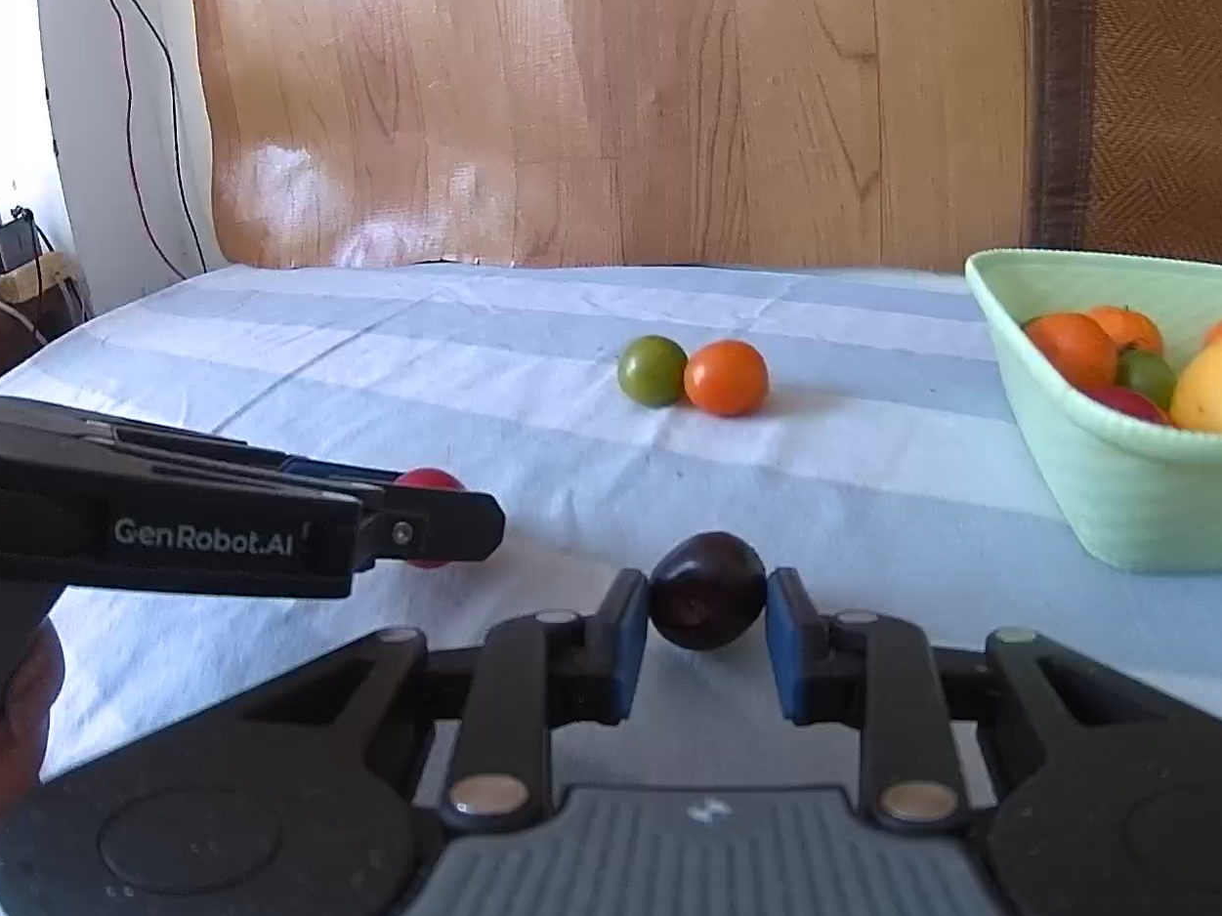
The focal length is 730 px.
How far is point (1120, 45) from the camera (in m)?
0.320
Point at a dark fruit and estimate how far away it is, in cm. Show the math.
Pixel: (706, 587)
Edge pixels: (663, 635), (751, 548)
Apparent size = sqrt((751 - 663)^2 + (635 - 548)^2) = 124 px
Real size: about 2.5 cm
Distance = focal length * real size / apparent size = 730 * 2.5 / 124 = 14.7 cm
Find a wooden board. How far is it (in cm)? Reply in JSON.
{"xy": [494, 22], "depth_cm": 46.5}
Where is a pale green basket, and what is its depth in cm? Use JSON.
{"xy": [1151, 498], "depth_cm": 15.8}
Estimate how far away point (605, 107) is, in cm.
46.8
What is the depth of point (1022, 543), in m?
0.200
